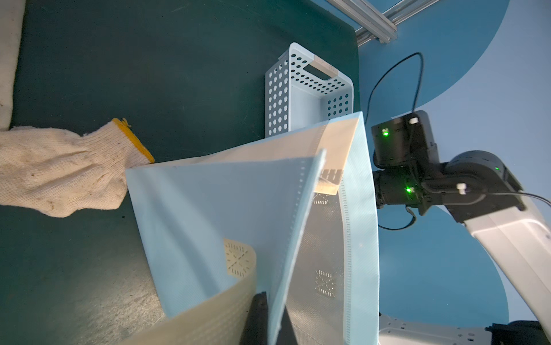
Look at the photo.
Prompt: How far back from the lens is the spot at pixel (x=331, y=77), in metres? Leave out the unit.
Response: 0.423

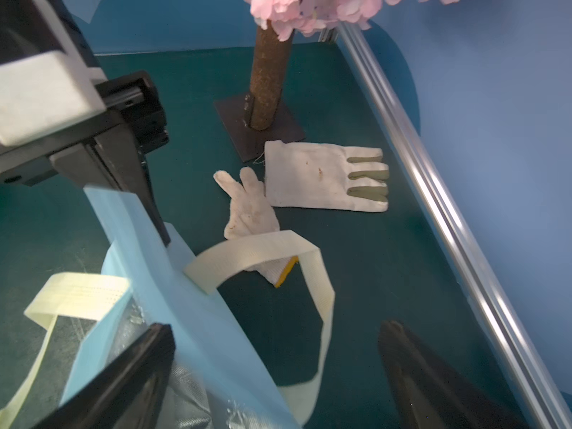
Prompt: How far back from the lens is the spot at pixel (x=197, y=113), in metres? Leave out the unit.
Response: 0.461

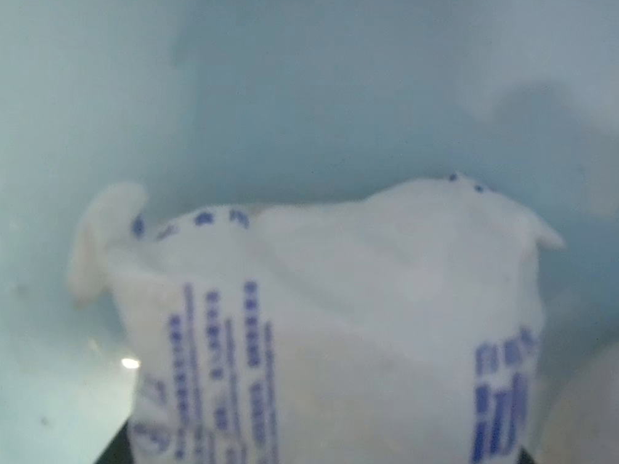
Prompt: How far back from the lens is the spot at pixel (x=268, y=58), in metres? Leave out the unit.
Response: 0.066

